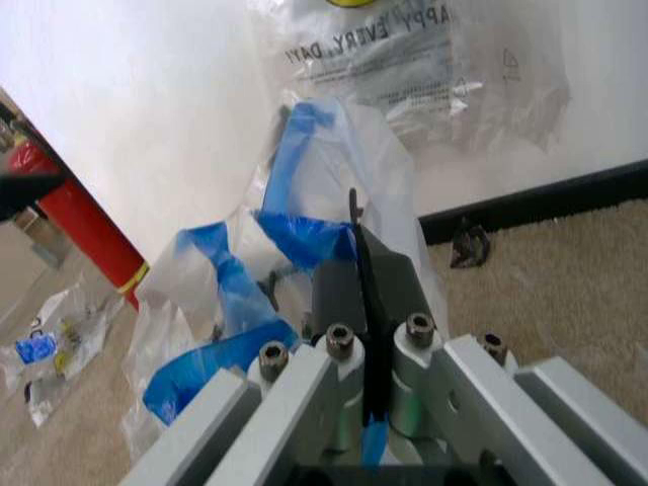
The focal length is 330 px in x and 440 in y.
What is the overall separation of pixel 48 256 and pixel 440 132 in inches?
79.64

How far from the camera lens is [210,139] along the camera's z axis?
0.60m

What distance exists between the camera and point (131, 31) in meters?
0.52

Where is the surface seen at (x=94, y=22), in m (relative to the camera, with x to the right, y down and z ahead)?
(-0.366, -0.269, 0.527)

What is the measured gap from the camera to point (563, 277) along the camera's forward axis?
458 mm

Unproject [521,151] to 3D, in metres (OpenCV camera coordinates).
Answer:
(0.290, -0.101, 0.471)

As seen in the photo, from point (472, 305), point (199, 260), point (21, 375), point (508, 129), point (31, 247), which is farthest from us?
point (31, 247)

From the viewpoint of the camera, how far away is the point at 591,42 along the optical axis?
382mm

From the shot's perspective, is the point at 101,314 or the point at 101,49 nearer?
the point at 101,49

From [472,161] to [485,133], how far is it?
119mm

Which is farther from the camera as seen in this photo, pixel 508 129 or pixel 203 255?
pixel 508 129

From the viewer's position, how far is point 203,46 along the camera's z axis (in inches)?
19.78

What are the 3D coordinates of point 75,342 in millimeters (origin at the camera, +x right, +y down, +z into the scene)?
(-752, 226, 996)

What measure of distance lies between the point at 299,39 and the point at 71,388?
3.159 ft

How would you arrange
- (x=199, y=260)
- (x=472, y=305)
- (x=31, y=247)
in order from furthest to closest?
(x=31, y=247) → (x=472, y=305) → (x=199, y=260)

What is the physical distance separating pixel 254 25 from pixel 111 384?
766 millimetres

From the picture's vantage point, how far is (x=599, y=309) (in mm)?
416

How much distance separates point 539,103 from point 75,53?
2.305 ft

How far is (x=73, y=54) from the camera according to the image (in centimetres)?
57.0

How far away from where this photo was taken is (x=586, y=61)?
393mm

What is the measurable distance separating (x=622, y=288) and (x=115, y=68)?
0.80m

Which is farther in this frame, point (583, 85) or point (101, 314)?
point (101, 314)

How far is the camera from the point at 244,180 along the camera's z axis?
625 millimetres
